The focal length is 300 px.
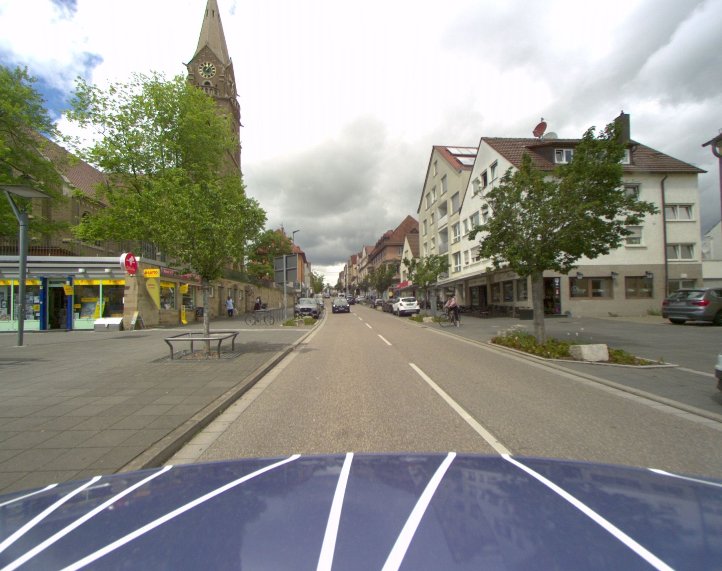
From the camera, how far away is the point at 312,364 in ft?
25.8

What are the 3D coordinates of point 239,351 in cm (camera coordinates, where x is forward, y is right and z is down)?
(912, -376, 206)

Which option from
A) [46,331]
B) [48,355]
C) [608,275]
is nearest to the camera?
[48,355]

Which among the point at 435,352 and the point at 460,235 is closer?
the point at 435,352

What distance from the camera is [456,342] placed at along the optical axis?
450 inches

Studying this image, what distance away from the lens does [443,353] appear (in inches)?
360

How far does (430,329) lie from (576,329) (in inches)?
251

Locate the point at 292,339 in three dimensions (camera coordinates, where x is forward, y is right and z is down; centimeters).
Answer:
(1232, -287, 223)

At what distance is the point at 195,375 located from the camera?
248 inches

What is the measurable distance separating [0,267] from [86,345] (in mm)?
8457

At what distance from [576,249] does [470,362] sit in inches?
156

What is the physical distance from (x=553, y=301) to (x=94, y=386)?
863 inches

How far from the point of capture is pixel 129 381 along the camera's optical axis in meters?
5.66

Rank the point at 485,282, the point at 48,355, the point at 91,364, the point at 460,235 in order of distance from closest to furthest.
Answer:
the point at 91,364 < the point at 48,355 < the point at 485,282 < the point at 460,235

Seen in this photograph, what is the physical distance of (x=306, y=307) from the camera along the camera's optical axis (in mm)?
23169

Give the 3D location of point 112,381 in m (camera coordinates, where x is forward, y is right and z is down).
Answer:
(5.70, -4.91, 1.89)

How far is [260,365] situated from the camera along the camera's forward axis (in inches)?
285

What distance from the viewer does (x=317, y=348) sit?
34.3 ft

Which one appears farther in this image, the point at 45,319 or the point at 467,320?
the point at 467,320

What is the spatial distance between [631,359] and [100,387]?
11665 mm

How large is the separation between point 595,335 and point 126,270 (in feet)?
66.6

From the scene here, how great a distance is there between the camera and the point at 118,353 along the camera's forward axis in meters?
8.91

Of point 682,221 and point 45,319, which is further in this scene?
point 682,221
